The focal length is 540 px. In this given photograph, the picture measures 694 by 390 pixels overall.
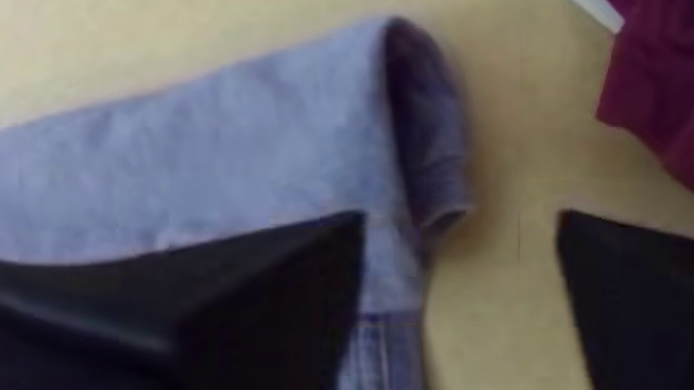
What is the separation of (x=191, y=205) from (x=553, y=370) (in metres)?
0.12

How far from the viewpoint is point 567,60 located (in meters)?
0.17

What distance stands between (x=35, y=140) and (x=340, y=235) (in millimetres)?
161

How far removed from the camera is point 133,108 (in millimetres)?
181

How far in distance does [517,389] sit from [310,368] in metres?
0.09

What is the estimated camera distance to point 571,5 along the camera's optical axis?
16.9 centimetres

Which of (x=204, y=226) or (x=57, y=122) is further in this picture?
(x=57, y=122)

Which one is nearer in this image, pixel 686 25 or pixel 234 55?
pixel 686 25

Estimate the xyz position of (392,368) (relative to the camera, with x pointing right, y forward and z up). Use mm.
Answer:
(12, 157, -53)

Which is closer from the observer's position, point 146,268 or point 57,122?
point 146,268

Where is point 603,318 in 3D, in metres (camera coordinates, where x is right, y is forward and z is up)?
(0.041, 0.080, -0.022)

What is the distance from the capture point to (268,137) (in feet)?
0.52

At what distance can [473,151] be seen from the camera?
0.551 feet

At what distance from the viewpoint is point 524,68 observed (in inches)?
6.65

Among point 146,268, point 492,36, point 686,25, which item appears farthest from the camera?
point 492,36

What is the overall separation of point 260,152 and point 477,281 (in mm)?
75

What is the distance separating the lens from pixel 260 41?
0.625 feet

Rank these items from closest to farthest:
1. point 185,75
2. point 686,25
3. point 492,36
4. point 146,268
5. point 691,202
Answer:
point 146,268, point 686,25, point 691,202, point 492,36, point 185,75

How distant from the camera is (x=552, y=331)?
15.4cm

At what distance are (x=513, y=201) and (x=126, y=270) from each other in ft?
0.42

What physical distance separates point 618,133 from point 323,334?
0.12m

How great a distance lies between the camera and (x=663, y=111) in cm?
10.8

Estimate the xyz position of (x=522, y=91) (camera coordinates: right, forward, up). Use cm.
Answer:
(5.7, 16.8, 3.4)
